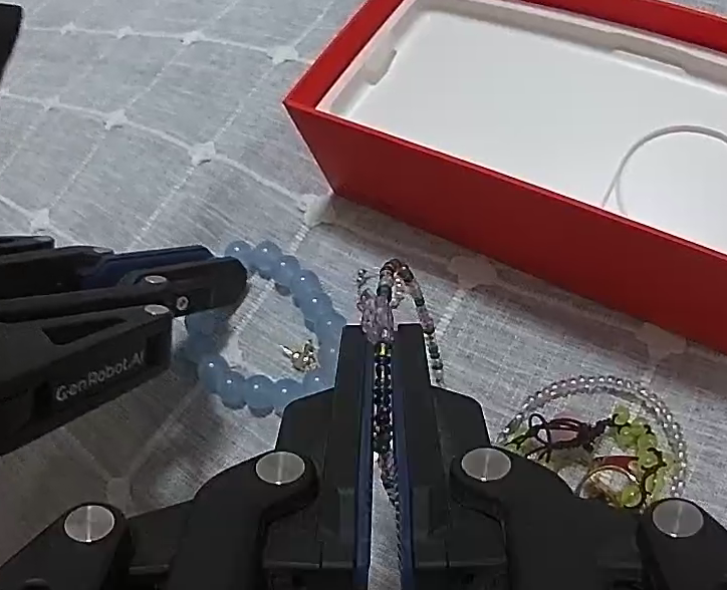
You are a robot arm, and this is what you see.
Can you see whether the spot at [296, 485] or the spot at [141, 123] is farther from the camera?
The spot at [141, 123] is deeper.
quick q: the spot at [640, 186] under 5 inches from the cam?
no
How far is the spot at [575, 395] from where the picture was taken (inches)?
Its depth is about 7.5 inches.
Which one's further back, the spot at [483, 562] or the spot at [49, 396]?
It's the spot at [49, 396].
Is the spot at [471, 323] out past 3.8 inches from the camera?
yes
